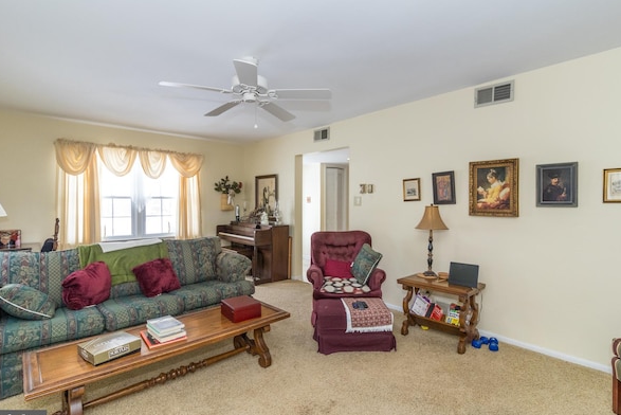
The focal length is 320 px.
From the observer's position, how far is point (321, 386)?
94.6 inches

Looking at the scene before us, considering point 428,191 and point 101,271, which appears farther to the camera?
point 428,191

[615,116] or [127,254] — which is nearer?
[615,116]

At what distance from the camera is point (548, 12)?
2.05 meters

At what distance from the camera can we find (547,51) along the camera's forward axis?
2579 millimetres

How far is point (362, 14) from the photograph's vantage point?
206 cm

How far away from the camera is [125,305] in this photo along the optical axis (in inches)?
111

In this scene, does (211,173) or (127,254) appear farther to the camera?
(211,173)

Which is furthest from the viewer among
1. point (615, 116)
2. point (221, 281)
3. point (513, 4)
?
point (221, 281)

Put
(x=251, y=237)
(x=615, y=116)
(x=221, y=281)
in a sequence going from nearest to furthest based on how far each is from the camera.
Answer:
(x=615, y=116)
(x=221, y=281)
(x=251, y=237)

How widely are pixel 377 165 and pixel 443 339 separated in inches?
86.8

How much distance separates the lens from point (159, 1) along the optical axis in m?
1.94

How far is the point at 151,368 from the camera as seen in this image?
2657mm

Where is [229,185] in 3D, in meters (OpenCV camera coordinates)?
(-1.60, -0.43, 6.29)

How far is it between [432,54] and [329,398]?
2.78 meters

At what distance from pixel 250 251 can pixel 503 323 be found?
404 centimetres

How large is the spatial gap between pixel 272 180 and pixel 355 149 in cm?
203

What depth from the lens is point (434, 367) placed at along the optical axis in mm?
2676

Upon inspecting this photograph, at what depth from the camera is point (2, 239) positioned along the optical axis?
413 cm

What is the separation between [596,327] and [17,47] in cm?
522

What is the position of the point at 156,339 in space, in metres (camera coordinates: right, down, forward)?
(-1.05, 0.90, 2.18)

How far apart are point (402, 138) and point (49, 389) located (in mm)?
3855

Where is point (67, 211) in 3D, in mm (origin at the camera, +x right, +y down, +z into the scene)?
(-3541, 55, 4662)
